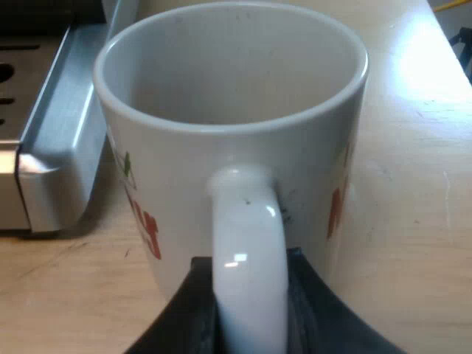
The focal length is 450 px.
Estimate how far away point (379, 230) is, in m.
0.262
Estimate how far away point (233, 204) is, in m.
0.105
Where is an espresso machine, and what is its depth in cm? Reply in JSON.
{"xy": [53, 128], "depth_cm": 23.2}
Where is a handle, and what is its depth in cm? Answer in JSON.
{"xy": [249, 254], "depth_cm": 9.4}
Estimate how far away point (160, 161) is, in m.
0.123
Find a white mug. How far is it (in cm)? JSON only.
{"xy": [231, 99], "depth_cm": 18.8}
